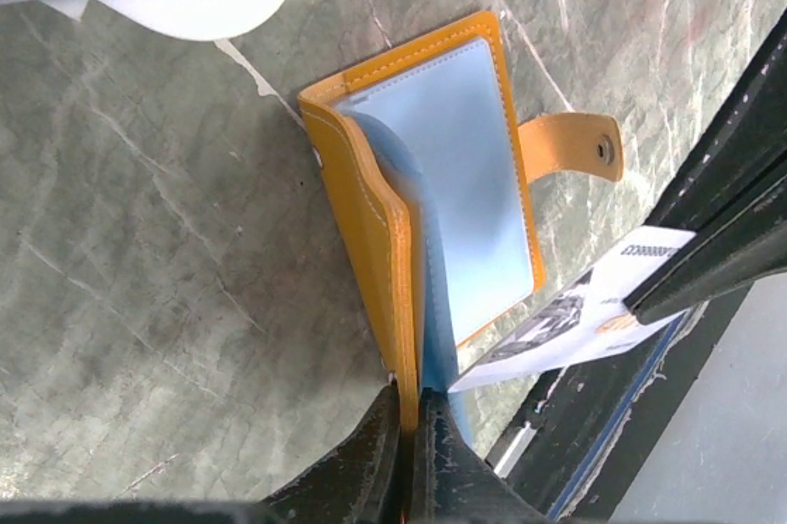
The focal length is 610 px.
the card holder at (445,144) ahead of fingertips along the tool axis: 8.5 cm
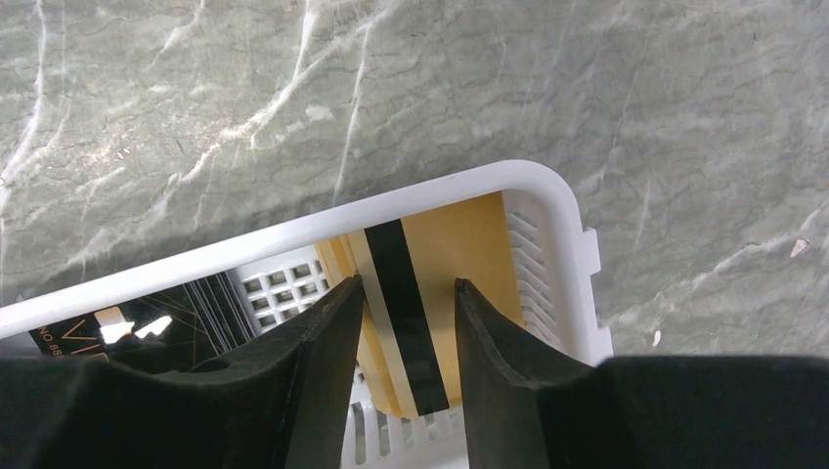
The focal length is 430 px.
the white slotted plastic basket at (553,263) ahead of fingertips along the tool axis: 1.1 cm
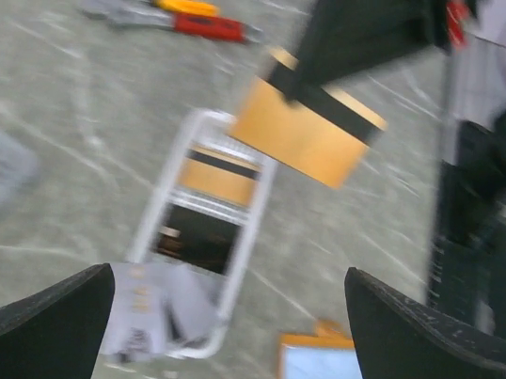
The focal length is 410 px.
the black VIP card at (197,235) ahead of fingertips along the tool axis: 19.7 cm
